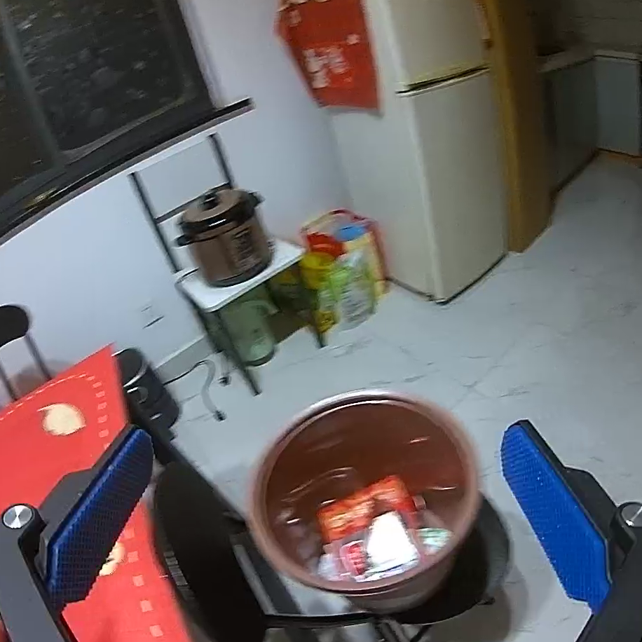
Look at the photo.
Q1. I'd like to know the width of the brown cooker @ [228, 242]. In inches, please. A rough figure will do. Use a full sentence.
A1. For the brown cooker @ [228, 242], the width is 10 in.

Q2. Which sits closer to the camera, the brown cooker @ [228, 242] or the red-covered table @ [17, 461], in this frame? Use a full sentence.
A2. Of the red-covered table @ [17, 461] and the brown cooker @ [228, 242], the one nearer the lens is the red-covered table.

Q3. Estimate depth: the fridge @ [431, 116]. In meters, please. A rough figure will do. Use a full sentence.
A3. Relative to the camera, the fridge @ [431, 116] sits at a depth of 1.30 m.

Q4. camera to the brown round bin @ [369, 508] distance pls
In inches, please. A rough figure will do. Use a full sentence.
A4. Along the camera's viewing axis, the brown round bin @ [369, 508] is 21 in out.

